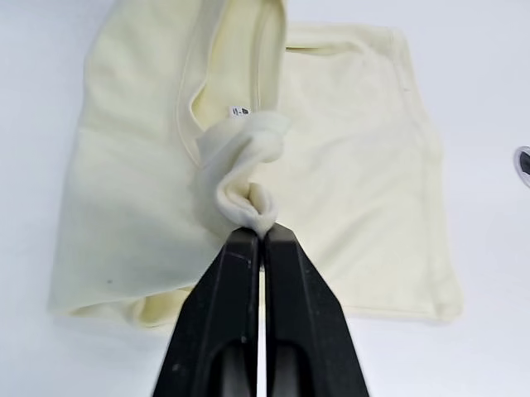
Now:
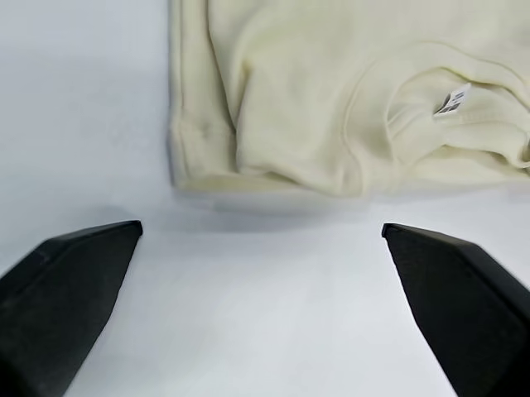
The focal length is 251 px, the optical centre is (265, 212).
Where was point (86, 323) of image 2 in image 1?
on the gripper
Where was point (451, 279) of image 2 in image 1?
on the gripper
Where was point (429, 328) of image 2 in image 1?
on the gripper
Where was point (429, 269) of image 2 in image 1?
on the gripper
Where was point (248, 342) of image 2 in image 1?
out of view
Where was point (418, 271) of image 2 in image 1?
on the gripper
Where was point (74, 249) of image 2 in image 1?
on the gripper
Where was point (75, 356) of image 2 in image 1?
on the gripper
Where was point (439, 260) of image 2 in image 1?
on the gripper
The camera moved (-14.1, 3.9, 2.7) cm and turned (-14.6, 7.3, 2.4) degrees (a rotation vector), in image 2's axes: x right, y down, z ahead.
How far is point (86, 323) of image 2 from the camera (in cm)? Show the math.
Match in image 1: it moves with the camera, so can't triangulate
Depth by eye ~ 6.9 cm
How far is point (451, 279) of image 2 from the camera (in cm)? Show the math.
Match in image 1: it moves with the camera, so can't triangulate
Depth by eye ~ 6.4 cm
